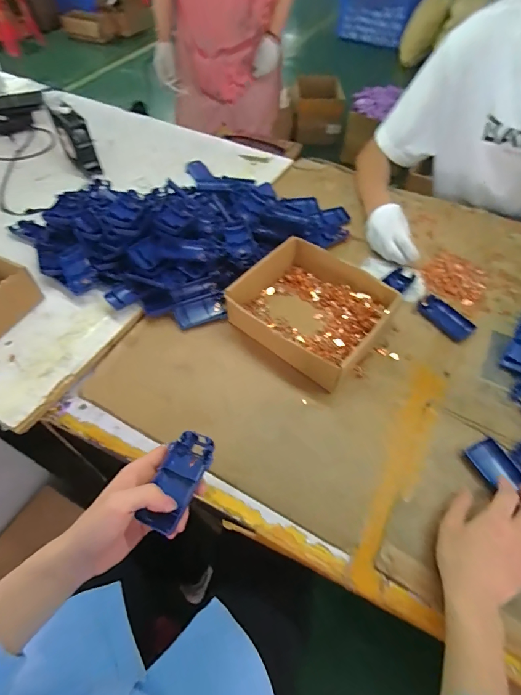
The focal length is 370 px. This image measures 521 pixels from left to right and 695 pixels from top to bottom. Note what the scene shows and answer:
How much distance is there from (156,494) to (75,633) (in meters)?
0.300

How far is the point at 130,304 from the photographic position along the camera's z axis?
0.611 m

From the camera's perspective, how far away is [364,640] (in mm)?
979

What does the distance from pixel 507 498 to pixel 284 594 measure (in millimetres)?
912

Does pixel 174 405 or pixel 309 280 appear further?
pixel 309 280

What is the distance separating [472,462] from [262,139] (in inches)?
51.58

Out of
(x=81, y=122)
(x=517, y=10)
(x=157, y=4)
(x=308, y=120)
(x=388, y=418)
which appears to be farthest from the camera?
(x=308, y=120)

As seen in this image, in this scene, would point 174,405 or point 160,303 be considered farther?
point 160,303

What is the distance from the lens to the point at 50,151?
90.2 centimetres

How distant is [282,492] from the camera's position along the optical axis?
491 millimetres

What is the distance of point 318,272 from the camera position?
0.646 meters

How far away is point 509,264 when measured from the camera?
698mm

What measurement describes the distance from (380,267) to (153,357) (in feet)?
1.425

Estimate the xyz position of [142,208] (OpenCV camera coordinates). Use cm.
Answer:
(-19.8, -23.4, 63.1)

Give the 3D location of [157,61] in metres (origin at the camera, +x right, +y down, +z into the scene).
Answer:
(-0.371, -1.036, 1.358)

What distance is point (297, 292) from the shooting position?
2.135 ft

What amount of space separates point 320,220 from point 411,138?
26.7cm

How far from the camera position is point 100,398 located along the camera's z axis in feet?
1.830

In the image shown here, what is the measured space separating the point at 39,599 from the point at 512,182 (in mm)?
976

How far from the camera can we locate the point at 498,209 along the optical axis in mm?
806

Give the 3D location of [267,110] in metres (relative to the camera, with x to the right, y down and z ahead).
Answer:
(0.028, -0.927, 1.467)

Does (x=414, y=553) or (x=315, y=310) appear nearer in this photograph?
(x=414, y=553)

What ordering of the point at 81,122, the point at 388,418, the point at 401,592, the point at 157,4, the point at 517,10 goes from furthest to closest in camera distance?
the point at 157,4 > the point at 81,122 > the point at 517,10 > the point at 388,418 > the point at 401,592
